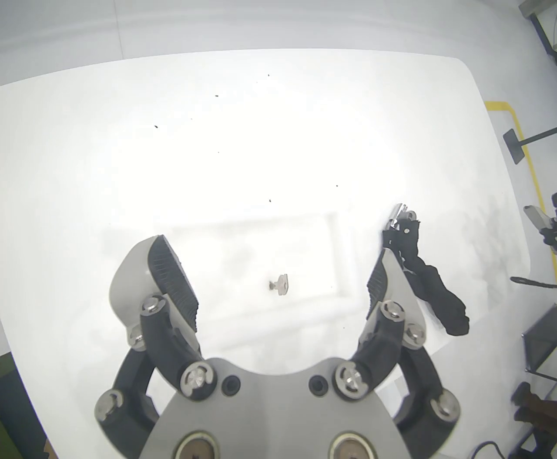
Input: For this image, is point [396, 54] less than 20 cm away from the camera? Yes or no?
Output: No
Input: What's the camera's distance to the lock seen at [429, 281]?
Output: 34.6 cm
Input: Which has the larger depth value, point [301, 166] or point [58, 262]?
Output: Point [301, 166]
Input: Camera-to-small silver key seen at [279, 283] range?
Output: 28.4 cm
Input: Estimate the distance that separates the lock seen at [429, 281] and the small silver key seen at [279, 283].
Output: 26.5 cm
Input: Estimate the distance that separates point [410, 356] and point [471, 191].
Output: 54.3 cm
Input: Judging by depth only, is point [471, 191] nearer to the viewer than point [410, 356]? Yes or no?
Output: No
